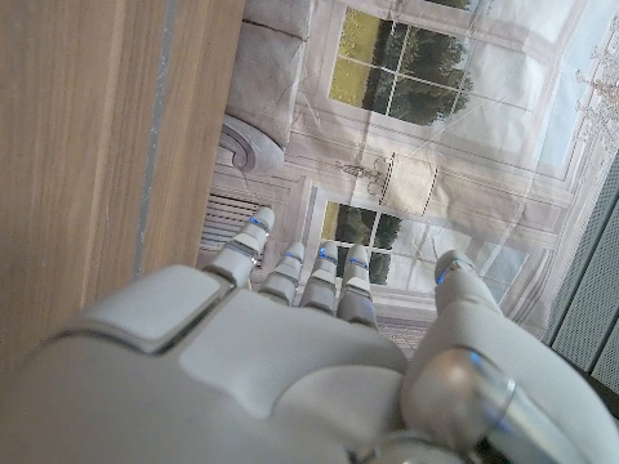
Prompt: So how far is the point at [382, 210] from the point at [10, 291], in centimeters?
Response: 58.7 centimeters

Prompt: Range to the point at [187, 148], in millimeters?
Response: 443 millimeters

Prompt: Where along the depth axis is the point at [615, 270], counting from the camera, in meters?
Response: 1.118 meters

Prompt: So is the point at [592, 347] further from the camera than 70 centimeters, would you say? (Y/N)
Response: Y

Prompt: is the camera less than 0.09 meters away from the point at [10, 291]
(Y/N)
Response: N

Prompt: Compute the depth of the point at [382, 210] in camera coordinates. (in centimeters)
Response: 65.7 centimeters

